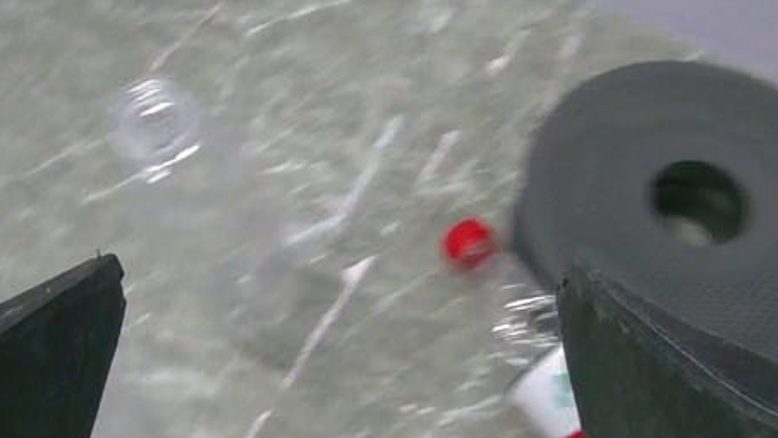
Tell me how much farther the gripper must advance to line up with the grey perforated disc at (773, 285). Answer in centimetres.
Answer: 12.8 cm.
Estimate how much forward motion is left before the fingertips come level with the red cap at (471, 243). Answer in centimetres.
Answer: 18.1 cm.
How far ahead of the fingertips is the bottle at (203, 205), measured along the gripper's pointing direction (centimetres)?
Answer: 23.3 cm.
Is the red cap at (471, 243) left or right of the robot hand?
Answer: Right.
Left or right of the gripper: the grey perforated disc?
Answer: Right.
